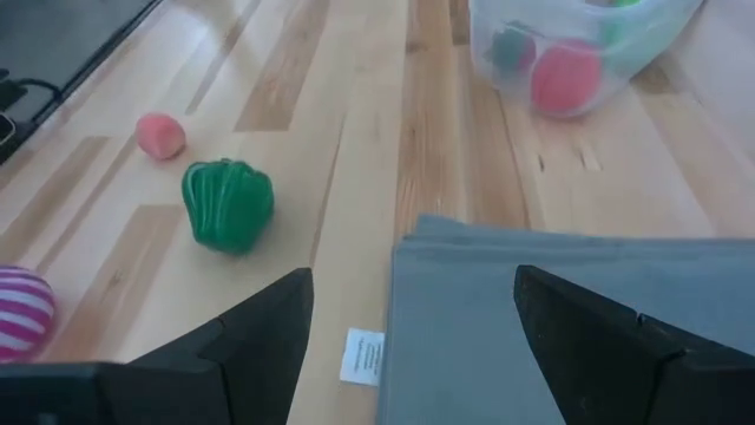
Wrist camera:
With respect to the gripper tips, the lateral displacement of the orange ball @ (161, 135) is 168mm left.
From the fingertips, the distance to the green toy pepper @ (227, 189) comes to 141mm.
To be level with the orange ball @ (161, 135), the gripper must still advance 183mm.
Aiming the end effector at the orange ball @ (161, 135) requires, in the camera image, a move up.
